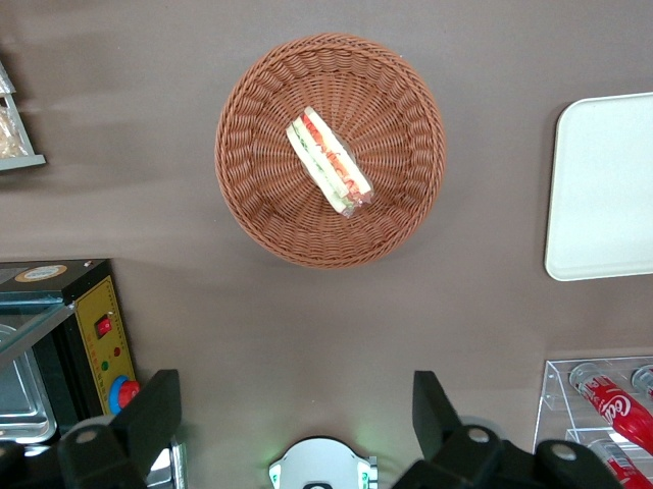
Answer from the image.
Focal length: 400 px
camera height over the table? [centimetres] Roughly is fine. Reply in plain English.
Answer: The lens's height over the table is 57 centimeters.
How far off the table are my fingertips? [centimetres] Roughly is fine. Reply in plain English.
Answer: The fingertips are 43 centimeters off the table.
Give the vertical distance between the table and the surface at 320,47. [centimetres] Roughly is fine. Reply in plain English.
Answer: The surface at 320,47 is 6 centimeters above the table.
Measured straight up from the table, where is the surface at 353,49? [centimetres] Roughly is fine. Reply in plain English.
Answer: The surface at 353,49 is 6 centimeters above the table.
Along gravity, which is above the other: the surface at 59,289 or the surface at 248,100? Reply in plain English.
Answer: Of the surface at 59,289 and the surface at 248,100, the surface at 59,289 is higher.
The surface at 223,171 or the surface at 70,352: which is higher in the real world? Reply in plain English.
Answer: Of the surface at 223,171 and the surface at 70,352, the surface at 70,352 is higher.
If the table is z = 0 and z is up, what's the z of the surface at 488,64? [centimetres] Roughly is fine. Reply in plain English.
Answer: The surface at 488,64 is 0 centimeters above the table.
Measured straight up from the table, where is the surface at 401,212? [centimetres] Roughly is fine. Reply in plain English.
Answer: The surface at 401,212 is 4 centimeters above the table.
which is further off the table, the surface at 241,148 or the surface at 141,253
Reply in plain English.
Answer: The one that's higher is the surface at 241,148.
